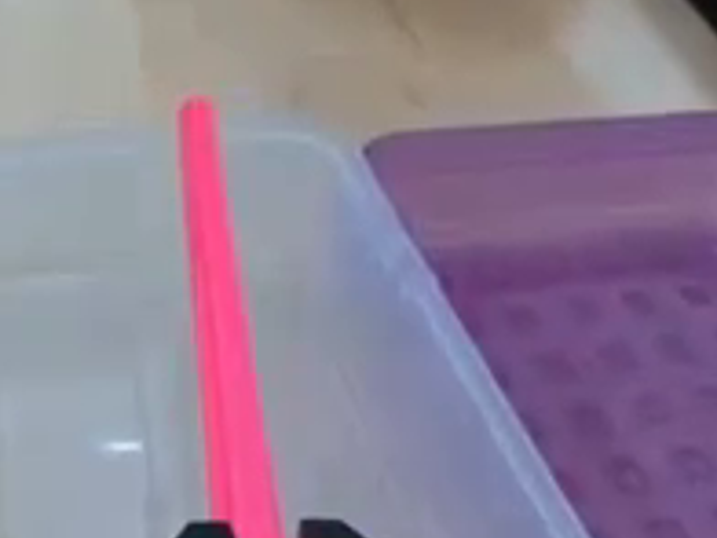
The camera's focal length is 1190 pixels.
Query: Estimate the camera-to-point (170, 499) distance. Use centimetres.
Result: Maybe 23.7 centimeters.
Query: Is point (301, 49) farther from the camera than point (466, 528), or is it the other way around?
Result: Probably point (301, 49).
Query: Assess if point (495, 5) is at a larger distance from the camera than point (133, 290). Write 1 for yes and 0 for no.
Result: 1
